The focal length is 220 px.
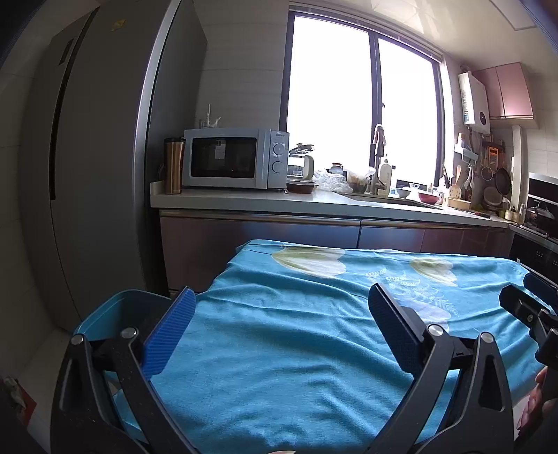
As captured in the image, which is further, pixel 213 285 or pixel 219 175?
pixel 219 175

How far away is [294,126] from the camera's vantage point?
127.7 cm

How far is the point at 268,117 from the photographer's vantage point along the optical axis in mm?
1140

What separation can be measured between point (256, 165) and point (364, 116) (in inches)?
39.02

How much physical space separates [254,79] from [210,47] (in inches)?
15.25

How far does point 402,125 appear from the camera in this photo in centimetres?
134.5

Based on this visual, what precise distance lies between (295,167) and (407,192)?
801 millimetres

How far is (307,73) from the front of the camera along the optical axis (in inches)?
46.66

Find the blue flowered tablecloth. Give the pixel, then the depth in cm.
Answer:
[279, 349], 20.8 cm

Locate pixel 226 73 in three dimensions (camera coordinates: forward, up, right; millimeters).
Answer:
(1023, 909, -332)

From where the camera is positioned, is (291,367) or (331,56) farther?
(331,56)

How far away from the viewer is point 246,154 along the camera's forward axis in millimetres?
814

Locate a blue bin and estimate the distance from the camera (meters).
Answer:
(115, 310), 0.299 meters

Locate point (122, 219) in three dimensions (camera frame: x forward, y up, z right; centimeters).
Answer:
(55.9, 1.9, -51.5)

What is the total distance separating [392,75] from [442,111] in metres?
0.589

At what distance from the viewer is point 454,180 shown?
1.299m

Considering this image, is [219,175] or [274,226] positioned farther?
[219,175]

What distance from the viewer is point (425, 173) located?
146.2cm

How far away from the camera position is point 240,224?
27.54 inches
